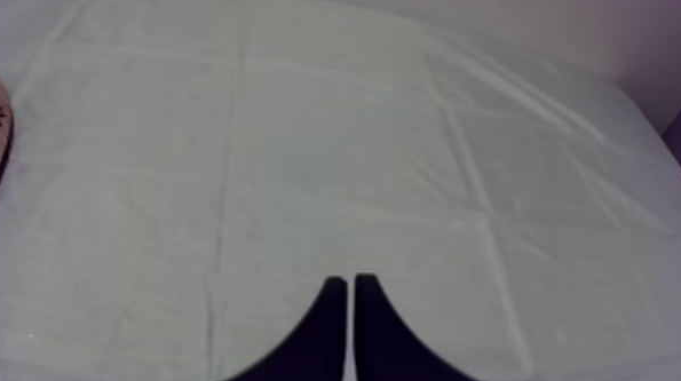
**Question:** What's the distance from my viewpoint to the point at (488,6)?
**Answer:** Approximately 60.2 cm.

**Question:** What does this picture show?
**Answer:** A creased, pale grey-white cloth spread over a surface, with the dark tips of a gripper at the bottom and part of a pinkish-tan object at the left edge.

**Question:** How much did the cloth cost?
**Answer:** The photo can't show what the cloth cost.

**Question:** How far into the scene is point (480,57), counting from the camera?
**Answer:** It's roughly 58.4 cm from the lens.

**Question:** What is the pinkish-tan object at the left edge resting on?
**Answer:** The pale, creased cloth

